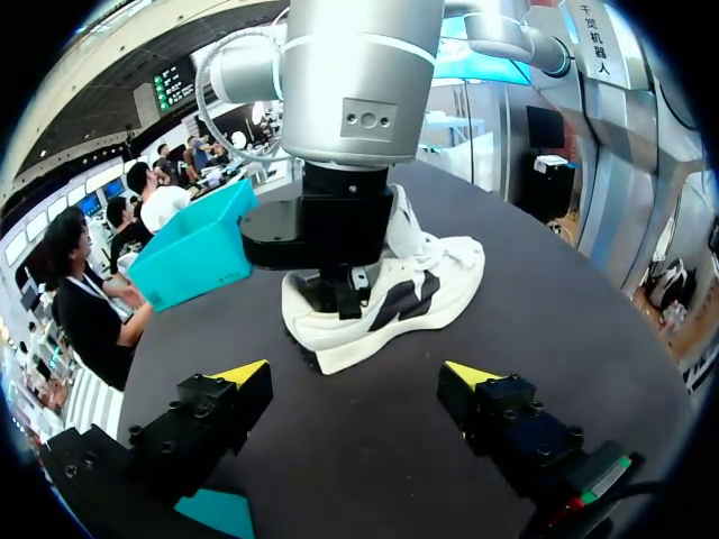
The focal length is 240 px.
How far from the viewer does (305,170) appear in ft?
0.488

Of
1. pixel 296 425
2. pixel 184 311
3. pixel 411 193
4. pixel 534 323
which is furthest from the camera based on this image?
pixel 411 193

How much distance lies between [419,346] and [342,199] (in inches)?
8.11

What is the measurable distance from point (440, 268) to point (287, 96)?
247mm

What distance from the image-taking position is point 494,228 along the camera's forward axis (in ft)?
1.407

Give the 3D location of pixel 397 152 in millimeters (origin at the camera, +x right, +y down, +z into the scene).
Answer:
(23, -70, 121)

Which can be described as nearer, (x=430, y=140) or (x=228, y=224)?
(x=228, y=224)

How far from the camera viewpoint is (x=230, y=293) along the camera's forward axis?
1.427 ft

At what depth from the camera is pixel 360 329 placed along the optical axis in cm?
24.8

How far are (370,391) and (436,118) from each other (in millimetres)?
2441

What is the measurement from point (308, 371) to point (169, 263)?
38.0 cm

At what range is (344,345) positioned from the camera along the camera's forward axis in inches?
10.02

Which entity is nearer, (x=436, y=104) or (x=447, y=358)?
(x=447, y=358)

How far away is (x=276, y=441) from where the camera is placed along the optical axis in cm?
20.7

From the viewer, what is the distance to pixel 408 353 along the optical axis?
272 mm

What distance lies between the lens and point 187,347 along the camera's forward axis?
338 mm

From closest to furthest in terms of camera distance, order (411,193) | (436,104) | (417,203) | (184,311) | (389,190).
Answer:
(389,190), (184,311), (417,203), (411,193), (436,104)

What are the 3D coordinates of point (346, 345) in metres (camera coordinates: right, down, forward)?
(-0.012, 0.078, 0.256)

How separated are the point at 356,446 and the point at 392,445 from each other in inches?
1.44

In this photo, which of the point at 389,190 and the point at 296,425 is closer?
the point at 389,190

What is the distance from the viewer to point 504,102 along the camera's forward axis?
3.669ft

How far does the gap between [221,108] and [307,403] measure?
25.273 ft

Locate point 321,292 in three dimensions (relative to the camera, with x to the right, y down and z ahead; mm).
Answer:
(-37, 18, 247)
